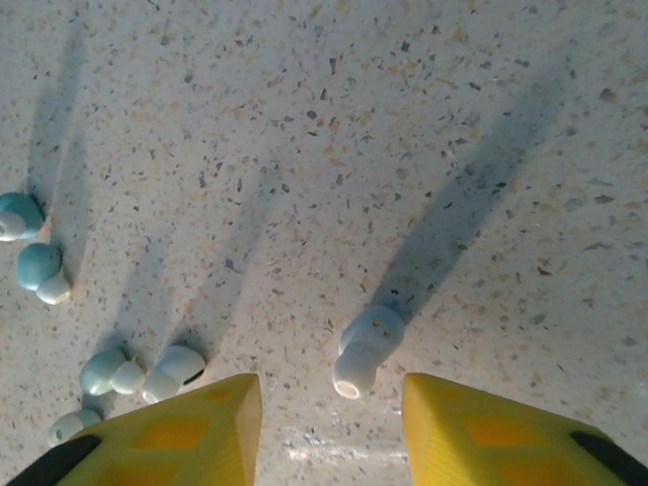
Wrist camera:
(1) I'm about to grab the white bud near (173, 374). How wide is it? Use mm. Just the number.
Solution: 12
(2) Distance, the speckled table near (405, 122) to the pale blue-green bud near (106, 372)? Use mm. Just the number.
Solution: 146
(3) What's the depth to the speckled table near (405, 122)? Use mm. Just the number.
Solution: 112
